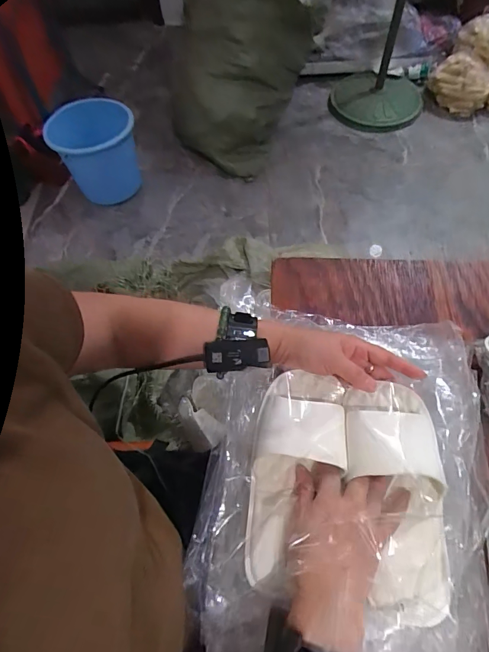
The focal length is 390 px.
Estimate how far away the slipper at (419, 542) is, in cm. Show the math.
Opposite edges: (379, 384), (422, 626)
Real span parallel to the image plane ≈ 24.6 cm
Span in pixels = √((422 − 379)² + (626 − 384)²) = 246 px
Distance from the camera = focal length × real span / span in pixels = 390 × 24.6 / 246 = 39.0 cm
